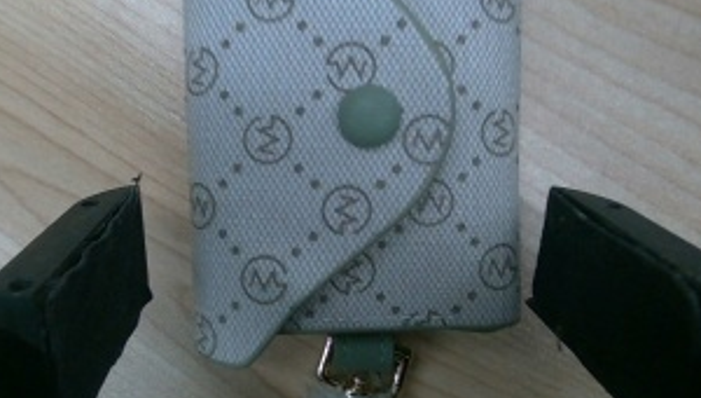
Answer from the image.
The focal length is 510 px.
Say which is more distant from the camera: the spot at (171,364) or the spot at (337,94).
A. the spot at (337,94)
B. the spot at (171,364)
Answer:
B
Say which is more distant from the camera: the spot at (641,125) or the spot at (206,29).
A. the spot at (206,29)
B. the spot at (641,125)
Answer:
B
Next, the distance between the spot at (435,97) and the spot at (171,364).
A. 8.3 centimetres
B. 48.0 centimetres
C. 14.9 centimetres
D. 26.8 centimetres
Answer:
A
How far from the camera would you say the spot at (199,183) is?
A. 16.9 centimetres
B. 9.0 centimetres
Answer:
B
